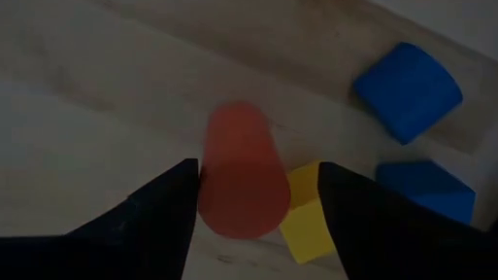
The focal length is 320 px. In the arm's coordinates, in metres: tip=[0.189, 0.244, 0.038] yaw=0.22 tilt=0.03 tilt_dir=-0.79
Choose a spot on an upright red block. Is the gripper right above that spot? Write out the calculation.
Upright red block: at (242, 169)
Spot straight below the gripper: (263, 172)
Gap right in the image ≈ -0.007 m
Gap up in the image ≈ 0.004 m
Image right, in the arm's axes = (cos(yaw), sin(yaw)) = (cos(0.22), sin(0.22)) = (0.976, 0.218)
Image up, in the arm's axes = (-sin(yaw), cos(yaw)) = (-0.218, 0.976)
Move = gap right * image right + gap up * image up = -0.007 * (0.976, 0.218) + 0.004 * (-0.218, 0.976) = (-0.008, 0.002) m
Goal = tip + move = (0.189, 0.244) + (-0.008, 0.002) = (0.181, 0.246) m
Length of the move = sqrt((-0.008)^2 + 0.002^2) = 0.008 m
Lined up (within 0.02 m)? 0.008 < 0.02, so yes
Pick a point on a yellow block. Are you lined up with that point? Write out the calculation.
Yellow block: at (308, 218)
Spot straight below the gripper: (263, 172)
Gap right in the image ≈ 0.025 m
Gap up in the image ≈ -0.038 m
Image right, in the arm's axes = (cos(yaw), sin(yaw)) = (cos(0.22), sin(0.22)) = (0.976, 0.218)
Image up, in the arm's axes = (-sin(yaw), cos(yaw)) = (-0.218, 0.976)
Move = gap right * image right + gap up * image up = 0.025 * (0.976, 0.218) + (-0.038) * (-0.218, 0.976) = (0.033, -0.032) m
Goal = tip + move = (0.189, 0.244) + (0.033, -0.032) = (0.222, 0.212) m
Length of the move = sqrt(0.033^2 + (-0.032)^2) = 0.046 m
Lined up (within 0.02 m)? 0.046 >= 0.02, so no
